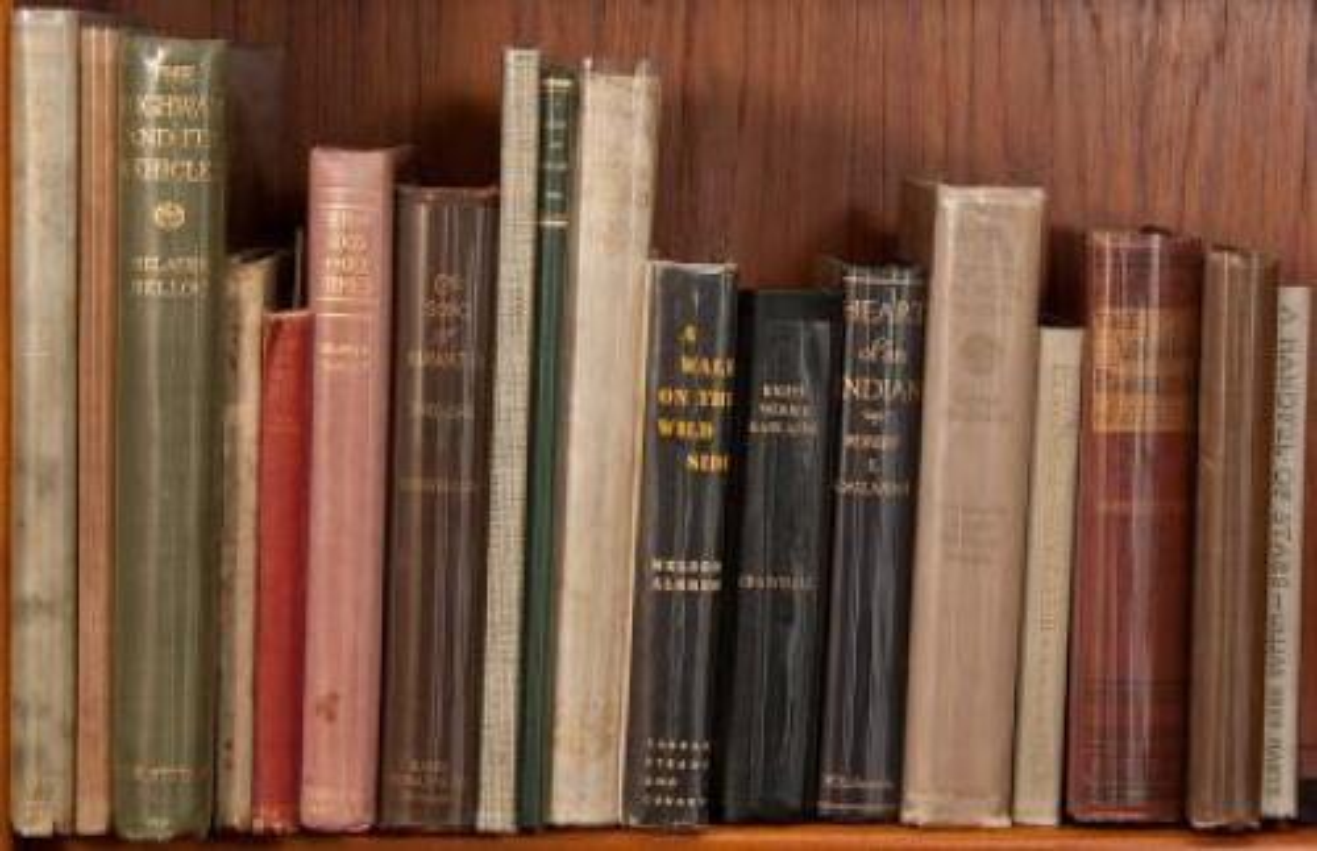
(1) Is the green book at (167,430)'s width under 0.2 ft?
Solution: Yes.
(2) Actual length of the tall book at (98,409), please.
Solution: Best guess, 0.9 ft.
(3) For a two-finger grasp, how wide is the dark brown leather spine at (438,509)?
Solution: My estimate is 0.1 ft.
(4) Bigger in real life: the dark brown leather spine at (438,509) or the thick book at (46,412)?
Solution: Probably the thick book.
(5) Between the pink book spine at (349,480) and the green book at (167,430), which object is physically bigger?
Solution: I'd go with the green book.
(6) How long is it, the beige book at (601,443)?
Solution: It comes to about 0.8 ft.
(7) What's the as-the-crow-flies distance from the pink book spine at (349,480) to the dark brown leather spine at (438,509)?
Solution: I'd say 0.1 ft.
